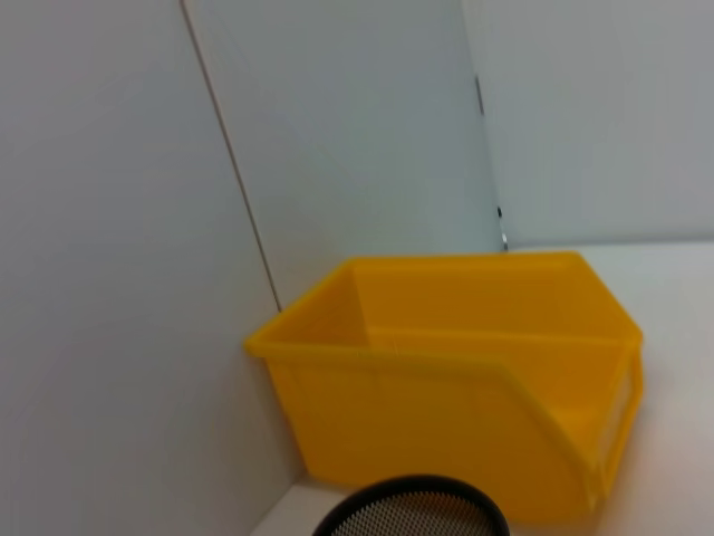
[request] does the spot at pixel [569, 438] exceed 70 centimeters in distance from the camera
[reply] No.
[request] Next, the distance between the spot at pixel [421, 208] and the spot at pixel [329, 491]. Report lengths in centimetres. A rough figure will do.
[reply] 29 centimeters.
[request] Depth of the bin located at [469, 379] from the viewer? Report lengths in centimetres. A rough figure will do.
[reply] 36 centimeters.
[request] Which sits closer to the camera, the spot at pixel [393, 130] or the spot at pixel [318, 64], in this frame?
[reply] The spot at pixel [318, 64].
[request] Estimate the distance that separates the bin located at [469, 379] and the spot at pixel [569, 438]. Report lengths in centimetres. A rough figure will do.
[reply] 6 centimeters.
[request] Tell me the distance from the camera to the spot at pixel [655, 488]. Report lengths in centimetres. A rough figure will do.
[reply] 41 centimeters.
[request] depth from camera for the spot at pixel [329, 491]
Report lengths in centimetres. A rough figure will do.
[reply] 48 centimeters.
